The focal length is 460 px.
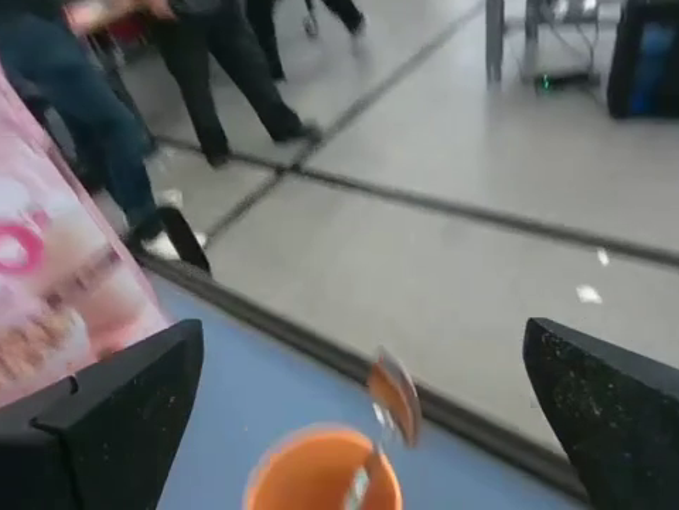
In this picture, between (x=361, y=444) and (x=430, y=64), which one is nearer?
(x=361, y=444)

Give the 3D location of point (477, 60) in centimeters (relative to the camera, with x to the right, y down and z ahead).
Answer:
(77.2, -109.4, 261.3)

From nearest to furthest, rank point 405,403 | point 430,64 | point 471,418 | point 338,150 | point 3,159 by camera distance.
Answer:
point 405,403 < point 3,159 < point 471,418 < point 338,150 < point 430,64

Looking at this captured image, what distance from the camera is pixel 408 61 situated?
9.229 feet

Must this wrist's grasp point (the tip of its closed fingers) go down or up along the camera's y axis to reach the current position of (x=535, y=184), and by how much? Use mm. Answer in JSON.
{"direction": "up", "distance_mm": 281}

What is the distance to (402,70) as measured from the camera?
9.002 ft

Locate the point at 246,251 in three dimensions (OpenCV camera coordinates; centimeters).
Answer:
(-36.9, -1.3, 180.1)

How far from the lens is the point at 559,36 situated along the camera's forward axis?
8.077 ft

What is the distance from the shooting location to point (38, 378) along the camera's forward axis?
0.355m

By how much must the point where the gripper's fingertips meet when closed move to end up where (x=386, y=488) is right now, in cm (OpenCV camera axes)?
(1.8, 9.5, 11.5)

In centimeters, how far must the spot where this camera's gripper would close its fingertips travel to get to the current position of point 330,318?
137.7

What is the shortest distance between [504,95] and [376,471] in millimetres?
2353

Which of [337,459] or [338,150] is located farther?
[338,150]

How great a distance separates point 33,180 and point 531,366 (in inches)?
12.48

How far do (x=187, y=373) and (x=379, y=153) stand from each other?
2102 millimetres

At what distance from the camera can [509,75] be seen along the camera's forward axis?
2.409 meters

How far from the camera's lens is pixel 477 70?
252.8 centimetres

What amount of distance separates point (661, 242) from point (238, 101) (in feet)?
7.922

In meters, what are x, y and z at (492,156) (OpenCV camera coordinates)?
(0.635, -0.408, 1.937)

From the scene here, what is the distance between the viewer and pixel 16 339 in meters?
0.331

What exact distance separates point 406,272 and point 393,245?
0.147 metres

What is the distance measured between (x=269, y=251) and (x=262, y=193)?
420mm

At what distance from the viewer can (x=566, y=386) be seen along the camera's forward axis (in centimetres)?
9.3

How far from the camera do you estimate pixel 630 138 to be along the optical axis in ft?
6.048

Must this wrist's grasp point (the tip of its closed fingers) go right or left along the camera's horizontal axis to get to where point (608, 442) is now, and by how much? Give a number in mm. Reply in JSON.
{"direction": "right", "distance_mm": 42}

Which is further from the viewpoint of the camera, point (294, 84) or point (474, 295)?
point (294, 84)

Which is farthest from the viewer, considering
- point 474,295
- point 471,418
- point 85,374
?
point 474,295
